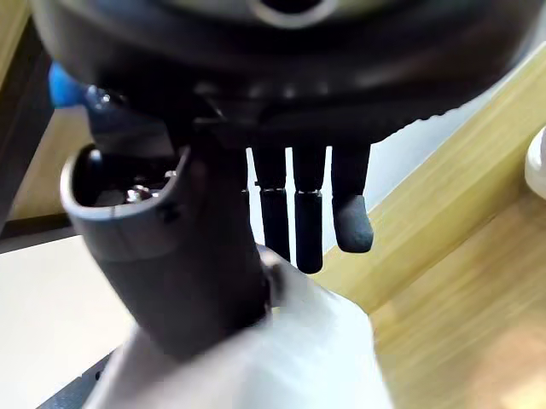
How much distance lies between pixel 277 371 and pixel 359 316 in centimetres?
4.3

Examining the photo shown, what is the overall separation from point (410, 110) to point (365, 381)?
0.249ft

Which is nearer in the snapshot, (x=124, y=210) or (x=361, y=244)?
(x=124, y=210)

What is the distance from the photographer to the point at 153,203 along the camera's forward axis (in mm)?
47

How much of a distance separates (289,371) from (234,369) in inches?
0.54

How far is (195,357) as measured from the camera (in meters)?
0.062

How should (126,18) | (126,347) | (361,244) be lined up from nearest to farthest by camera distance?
(126,18) < (126,347) < (361,244)

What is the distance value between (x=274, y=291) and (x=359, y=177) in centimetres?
6.7

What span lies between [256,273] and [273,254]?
0.059 ft

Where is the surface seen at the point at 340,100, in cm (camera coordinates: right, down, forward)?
(1.4, -2.4, 5.7)

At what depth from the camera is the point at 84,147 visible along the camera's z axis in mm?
53

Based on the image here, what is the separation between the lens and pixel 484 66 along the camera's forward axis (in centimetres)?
5.1

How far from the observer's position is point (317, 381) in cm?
6.6

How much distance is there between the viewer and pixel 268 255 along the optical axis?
9.0cm

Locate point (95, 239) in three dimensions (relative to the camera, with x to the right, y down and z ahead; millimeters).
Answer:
(-33, 5, 47)

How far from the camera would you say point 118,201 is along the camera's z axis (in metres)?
0.052

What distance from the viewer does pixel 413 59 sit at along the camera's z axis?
49 mm

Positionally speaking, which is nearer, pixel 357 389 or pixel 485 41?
pixel 485 41

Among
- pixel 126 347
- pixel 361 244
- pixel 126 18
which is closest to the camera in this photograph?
pixel 126 18

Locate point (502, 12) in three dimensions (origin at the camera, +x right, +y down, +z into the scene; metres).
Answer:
(0.038, -0.033, 0.041)

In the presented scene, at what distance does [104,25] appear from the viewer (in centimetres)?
4.0

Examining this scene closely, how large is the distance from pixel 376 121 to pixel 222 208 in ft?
0.146

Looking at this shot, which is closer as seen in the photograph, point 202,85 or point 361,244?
point 202,85
